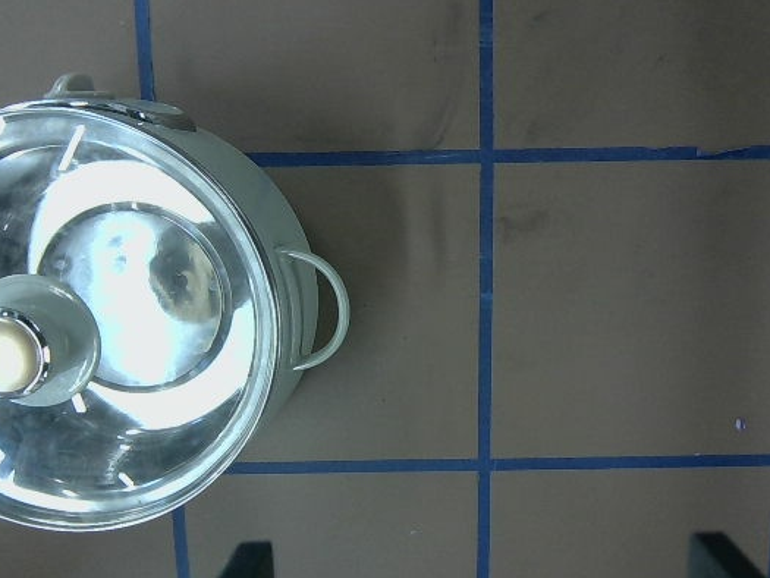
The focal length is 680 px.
Operator: After giving the photo a quarter turn to the right, is the gripper below or above the beige knob?
Robot: Below.
Operator: If the gripper visits the beige knob and then comes home, is the homeward part of the trip rightward as seen from the wrist camera?
Robot: Yes.
